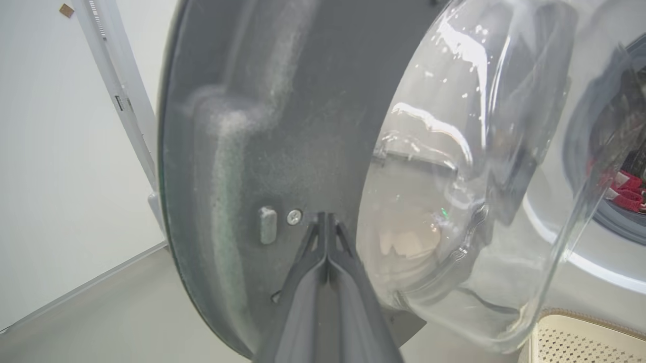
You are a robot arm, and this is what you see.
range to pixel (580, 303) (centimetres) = 38.7
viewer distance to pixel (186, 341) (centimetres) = 48.3
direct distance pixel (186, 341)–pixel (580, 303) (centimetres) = 70.9
